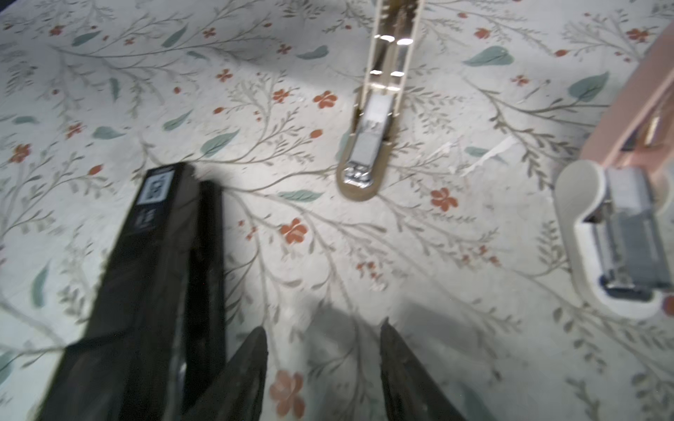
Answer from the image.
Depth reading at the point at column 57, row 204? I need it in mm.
~171 millimeters

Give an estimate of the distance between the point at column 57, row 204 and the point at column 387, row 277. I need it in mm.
~233 millimeters

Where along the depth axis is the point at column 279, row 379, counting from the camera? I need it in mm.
~113 millimeters

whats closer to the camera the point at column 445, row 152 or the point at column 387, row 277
the point at column 387, row 277

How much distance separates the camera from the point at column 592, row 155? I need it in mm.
~110 millimeters

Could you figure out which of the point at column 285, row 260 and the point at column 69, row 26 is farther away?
the point at column 69, row 26

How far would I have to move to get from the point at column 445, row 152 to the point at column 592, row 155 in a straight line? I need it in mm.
~62 millimeters

